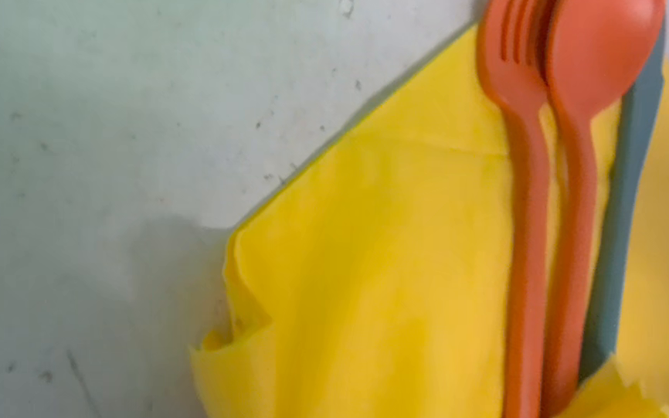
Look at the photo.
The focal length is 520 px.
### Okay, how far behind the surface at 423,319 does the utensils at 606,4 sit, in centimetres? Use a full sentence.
Depth-wise, the utensils at 606,4 exceeds the surface at 423,319 by 2.1 cm.

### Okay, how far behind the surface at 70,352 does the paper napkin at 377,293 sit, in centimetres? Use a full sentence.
Depth-wise, the paper napkin at 377,293 exceeds the surface at 70,352 by 2.9 cm.

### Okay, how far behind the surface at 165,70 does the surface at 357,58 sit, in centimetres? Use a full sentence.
Depth-wise, the surface at 357,58 exceeds the surface at 165,70 by 2.3 cm.

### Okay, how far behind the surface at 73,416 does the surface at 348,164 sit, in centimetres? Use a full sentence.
Depth-wise, the surface at 348,164 exceeds the surface at 73,416 by 2.7 cm.

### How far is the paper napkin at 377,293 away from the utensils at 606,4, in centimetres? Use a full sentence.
The vector from the paper napkin at 377,293 to the utensils at 606,4 has a length of 9.2 cm.

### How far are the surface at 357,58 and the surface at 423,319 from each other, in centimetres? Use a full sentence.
The straight-line distance between the surface at 357,58 and the surface at 423,319 is 5.5 cm.

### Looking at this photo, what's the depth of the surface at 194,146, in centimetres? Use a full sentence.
The surface at 194,146 has a depth from the camera of 9.5 cm.

